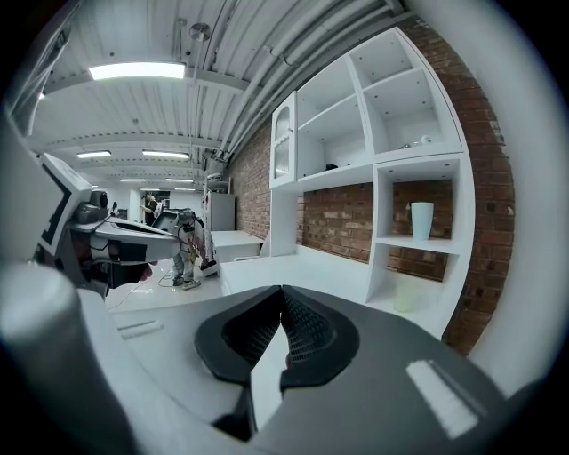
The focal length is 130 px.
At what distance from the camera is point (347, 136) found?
68.2cm

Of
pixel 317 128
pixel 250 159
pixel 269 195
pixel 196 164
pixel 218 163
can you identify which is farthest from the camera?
pixel 196 164

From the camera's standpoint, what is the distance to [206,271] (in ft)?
6.72

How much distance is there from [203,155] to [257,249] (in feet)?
11.74

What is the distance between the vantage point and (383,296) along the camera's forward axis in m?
0.43

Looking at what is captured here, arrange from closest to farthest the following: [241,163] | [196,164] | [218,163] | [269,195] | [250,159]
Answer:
[269,195] < [250,159] < [241,163] < [218,163] < [196,164]

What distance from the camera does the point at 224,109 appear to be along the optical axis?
1.88 meters

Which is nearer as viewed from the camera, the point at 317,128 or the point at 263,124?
the point at 317,128

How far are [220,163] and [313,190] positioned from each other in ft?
12.43

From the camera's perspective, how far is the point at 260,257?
4.912 feet

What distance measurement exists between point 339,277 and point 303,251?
0.40 m

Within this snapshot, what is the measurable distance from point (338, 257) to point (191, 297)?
1.88m

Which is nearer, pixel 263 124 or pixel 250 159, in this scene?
pixel 263 124

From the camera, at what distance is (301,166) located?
731 mm

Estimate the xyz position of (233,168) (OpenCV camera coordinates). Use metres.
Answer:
(-1.356, -1.493, 3.272)

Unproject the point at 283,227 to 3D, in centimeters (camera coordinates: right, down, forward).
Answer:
(-1.4, 1.5, 103.7)

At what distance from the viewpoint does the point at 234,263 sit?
2.750 ft

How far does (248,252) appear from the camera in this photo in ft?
4.94

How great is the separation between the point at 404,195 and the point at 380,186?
0.992 feet

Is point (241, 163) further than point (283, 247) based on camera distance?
Yes

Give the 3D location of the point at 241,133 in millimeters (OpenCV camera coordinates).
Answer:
(-789, -1658, 2112)

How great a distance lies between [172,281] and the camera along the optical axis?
174.5 centimetres

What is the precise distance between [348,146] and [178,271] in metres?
2.52
